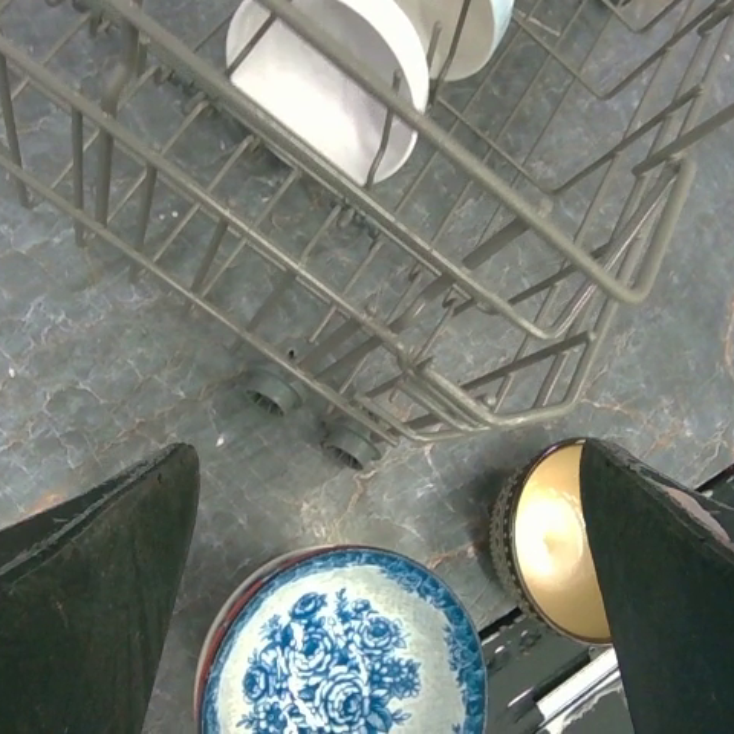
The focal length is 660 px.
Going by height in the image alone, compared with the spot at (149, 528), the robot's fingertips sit higher.
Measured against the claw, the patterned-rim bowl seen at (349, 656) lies left.
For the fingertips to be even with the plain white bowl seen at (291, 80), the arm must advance 26.9 centimetres.
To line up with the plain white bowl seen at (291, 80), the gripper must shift left.
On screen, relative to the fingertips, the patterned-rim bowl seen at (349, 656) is lower.
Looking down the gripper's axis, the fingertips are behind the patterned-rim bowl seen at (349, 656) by 1.1 centimetres.
